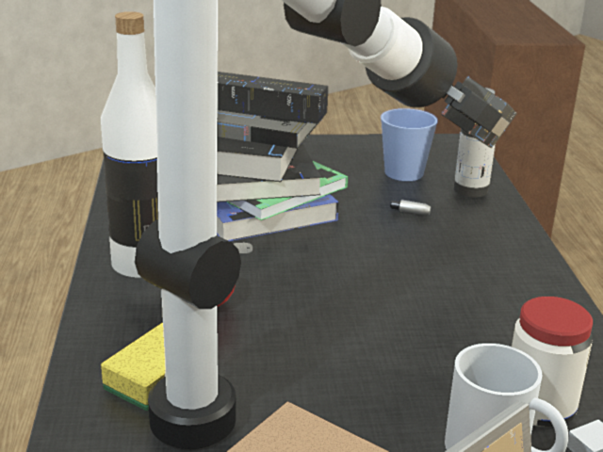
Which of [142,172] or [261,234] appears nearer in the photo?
[142,172]

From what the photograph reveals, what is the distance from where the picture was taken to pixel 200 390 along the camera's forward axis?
0.801 meters

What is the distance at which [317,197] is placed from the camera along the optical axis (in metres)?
1.211

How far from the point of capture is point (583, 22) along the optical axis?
4.898 metres

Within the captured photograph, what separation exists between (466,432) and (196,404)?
0.780ft

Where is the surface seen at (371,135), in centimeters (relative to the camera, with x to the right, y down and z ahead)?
(11.5, -14.9, 149.1)

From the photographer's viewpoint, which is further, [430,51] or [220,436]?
[430,51]

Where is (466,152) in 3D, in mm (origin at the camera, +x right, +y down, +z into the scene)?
(230, -103, 1268)

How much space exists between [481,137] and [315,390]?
0.363 meters

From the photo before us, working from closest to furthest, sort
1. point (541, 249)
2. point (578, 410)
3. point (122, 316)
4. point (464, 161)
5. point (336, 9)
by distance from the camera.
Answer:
point (336, 9), point (578, 410), point (122, 316), point (541, 249), point (464, 161)

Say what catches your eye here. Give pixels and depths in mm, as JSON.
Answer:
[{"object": "plug", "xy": [411, 207], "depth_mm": 1232}, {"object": "mug", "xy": [497, 377], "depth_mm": 832}]

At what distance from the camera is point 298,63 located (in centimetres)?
378.3

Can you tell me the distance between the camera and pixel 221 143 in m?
1.169

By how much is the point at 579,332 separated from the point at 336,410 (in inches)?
9.28

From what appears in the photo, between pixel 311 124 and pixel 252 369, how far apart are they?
0.412 meters

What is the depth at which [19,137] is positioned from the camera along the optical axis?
3133 mm

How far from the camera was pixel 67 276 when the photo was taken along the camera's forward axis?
2539 millimetres

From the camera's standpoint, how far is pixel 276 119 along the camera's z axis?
1.194 m
